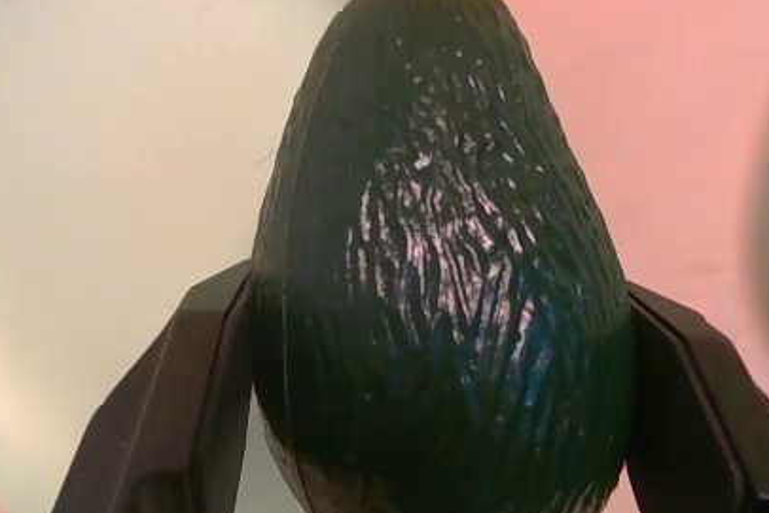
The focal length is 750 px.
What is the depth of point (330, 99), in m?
0.102
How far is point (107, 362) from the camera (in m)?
0.218
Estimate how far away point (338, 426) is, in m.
0.092
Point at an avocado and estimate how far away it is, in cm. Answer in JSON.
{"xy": [442, 347], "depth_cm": 8.9}
